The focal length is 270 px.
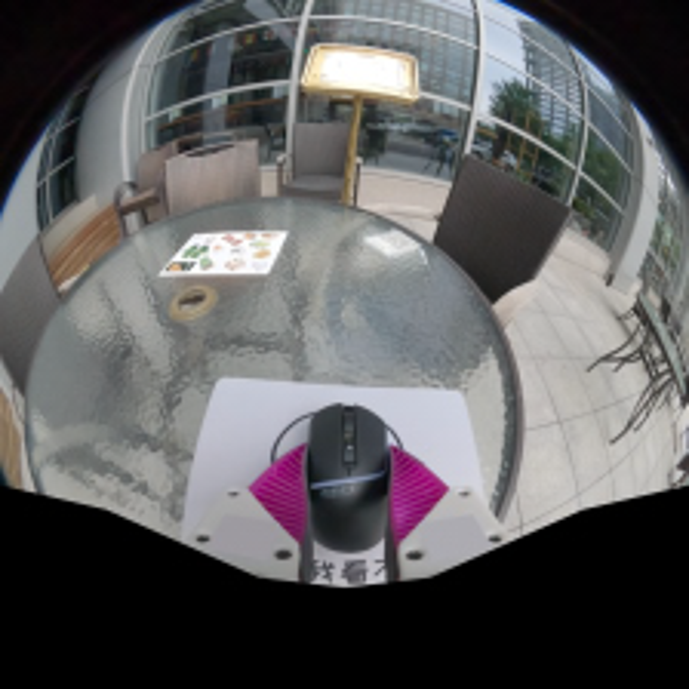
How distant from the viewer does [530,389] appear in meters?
1.237

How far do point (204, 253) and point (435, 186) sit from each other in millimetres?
2779

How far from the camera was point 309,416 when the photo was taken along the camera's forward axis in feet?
0.810

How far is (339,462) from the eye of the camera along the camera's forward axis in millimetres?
124

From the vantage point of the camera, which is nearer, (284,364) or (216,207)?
(284,364)

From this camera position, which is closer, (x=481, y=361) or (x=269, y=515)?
(x=269, y=515)

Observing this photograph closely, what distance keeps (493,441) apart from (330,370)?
193 mm

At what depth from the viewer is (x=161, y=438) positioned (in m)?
0.210

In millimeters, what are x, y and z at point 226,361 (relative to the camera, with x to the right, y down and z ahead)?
(-133, 20, 281)

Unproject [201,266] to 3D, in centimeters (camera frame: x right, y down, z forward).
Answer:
(-24.6, -13.3, 40.1)

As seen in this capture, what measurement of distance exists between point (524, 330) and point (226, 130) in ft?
11.472

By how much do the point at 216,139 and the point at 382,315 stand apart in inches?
129.03

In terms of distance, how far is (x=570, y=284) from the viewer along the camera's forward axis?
2.216 metres

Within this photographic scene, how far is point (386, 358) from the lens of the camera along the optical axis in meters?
0.304

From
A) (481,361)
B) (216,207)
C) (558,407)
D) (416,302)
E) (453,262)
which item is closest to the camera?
(481,361)

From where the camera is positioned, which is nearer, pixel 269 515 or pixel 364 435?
pixel 269 515

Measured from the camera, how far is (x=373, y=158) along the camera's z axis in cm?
233.8

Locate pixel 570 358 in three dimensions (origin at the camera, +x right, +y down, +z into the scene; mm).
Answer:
(1646, 108, 1431)

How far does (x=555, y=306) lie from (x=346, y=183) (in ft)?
6.848

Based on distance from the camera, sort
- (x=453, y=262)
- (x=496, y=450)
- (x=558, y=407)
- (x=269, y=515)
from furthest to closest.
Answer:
(x=558, y=407)
(x=453, y=262)
(x=496, y=450)
(x=269, y=515)

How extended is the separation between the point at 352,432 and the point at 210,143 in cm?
347.1

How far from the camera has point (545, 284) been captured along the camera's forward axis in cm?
206.5

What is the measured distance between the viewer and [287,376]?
0.905 ft
